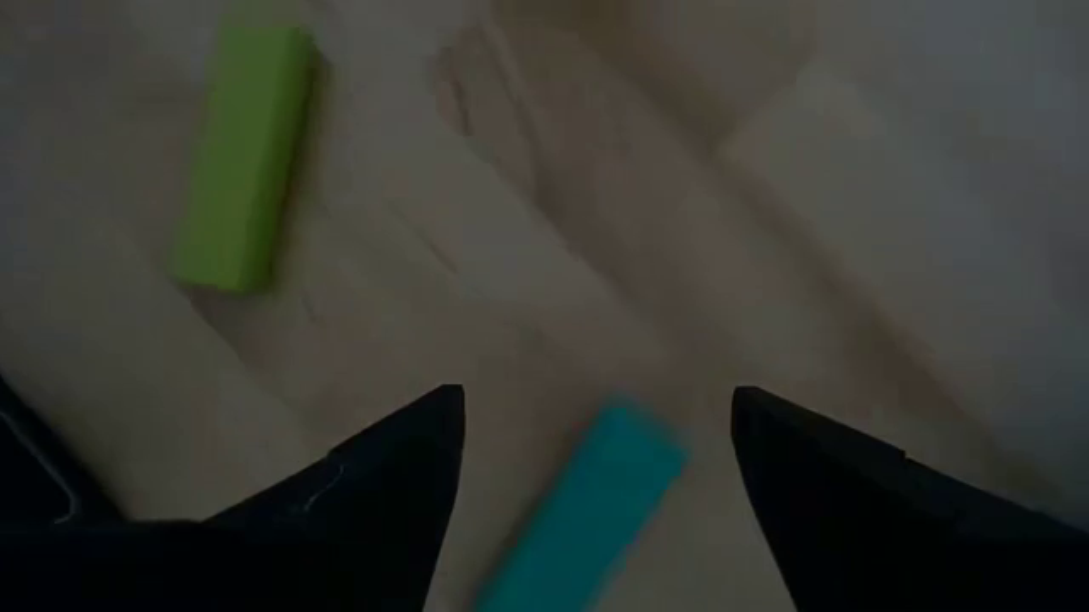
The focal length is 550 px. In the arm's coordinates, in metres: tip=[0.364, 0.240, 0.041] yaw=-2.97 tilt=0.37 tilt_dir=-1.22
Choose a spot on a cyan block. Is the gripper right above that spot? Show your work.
Cyan block: at (586, 500)
Going straight down, the gripper lands at: (597, 374)
Gap right in the image ≈ -0.003 m
Gap up in the image ≈ -0.032 m
Image right, in the arm's axes = (cos(yaw), sin(yaw)) = (cos(-2.97), sin(-2.97)) = (-0.985, -0.171)
Image up, in the arm's axes = (-sin(yaw), cos(yaw)) = (0.171, -0.985)
Move = gap right × image right + gap up × image up = -0.003 × (-0.985, -0.171) + (-0.032) × (0.171, -0.985) = (-0.003, 0.032) m
Target = tip + move = (0.364, 0.240) + (-0.003, 0.032) = (0.361, 0.272) m
Length of the move = √((-0.003)² + 0.032²) = 0.032 m
Lined up (within 0.02 m)? 0.032 ≥ 0.02, so no
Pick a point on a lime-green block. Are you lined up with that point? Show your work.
Lime-green block: at (247, 153)
Going straight down, the gripper lands at: (597, 374)
Gap right in the image ≈ -0.098 m
Gap up in the image ≈ 0.062 m
Image right, in the arm's axes = (cos(yaw), sin(yaw)) = (cos(-2.97), sin(-2.97)) = (-0.985, -0.171)
Image up, in the arm's axes = (-sin(yaw), cos(yaw)) = (0.171, -0.985)
Move = gap right × image right + gap up × image up = -0.098 × (-0.985, -0.171) + 0.062 × (0.171, -0.985) = (0.107, -0.044) m
Target = tip + move = (0.364, 0.240) + (0.107, -0.044) = (0.471, 0.196) m
Length of the move = √(0.107² + (-0.044)²) = 0.116 m
Lined up (within 0.02 m)? 0.116 ≥ 0.02, so no
